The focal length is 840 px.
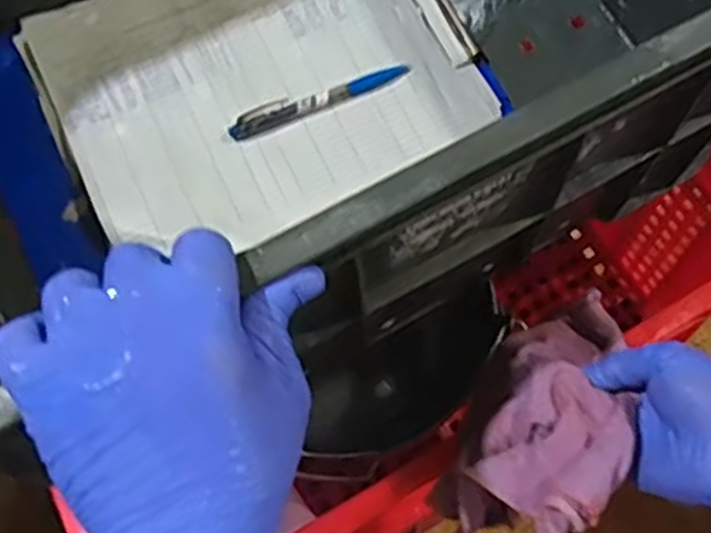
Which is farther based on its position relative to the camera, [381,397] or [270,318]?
[381,397]

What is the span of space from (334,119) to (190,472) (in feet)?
1.18

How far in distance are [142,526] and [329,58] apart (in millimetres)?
410

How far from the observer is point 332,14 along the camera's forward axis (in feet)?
2.03

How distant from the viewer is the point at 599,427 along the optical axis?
1.440ft

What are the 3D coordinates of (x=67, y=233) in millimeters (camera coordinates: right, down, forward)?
(-188, -22, 573)

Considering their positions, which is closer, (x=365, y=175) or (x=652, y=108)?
(x=652, y=108)

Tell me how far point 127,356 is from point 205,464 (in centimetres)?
4.4

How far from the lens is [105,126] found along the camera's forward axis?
0.59m

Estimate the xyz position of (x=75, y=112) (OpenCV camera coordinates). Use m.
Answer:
(-0.190, -0.106, 0.598)

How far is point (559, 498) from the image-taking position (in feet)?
1.34

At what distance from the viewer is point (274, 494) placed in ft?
0.94

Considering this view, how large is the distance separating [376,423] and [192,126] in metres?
0.31

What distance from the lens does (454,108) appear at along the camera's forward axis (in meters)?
0.59

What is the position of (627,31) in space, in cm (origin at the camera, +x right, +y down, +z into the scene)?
(20.6, -17.7, 61.2)

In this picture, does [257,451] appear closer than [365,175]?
Yes

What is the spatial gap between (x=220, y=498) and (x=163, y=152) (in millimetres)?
352

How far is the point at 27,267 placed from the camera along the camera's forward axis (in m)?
0.57

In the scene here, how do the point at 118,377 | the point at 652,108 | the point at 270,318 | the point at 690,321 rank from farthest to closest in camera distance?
the point at 690,321 > the point at 652,108 > the point at 270,318 > the point at 118,377

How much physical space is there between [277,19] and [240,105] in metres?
0.07

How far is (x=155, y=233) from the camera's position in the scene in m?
0.56

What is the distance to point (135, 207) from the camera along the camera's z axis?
56.3cm

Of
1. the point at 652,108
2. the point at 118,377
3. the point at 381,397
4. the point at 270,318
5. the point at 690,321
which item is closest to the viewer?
the point at 118,377
